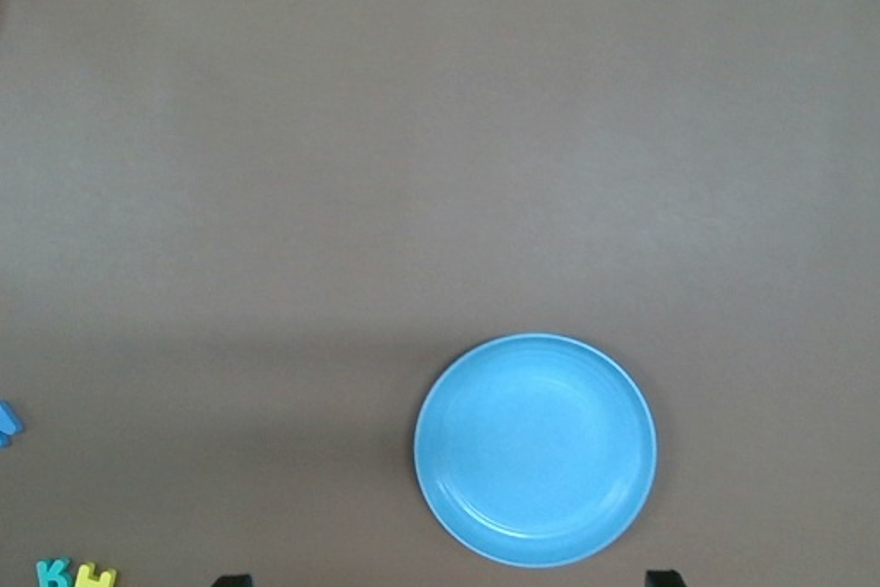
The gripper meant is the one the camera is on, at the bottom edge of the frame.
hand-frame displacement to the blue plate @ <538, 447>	5 centimetres right, 8 centimetres down and 39 centimetres forward.
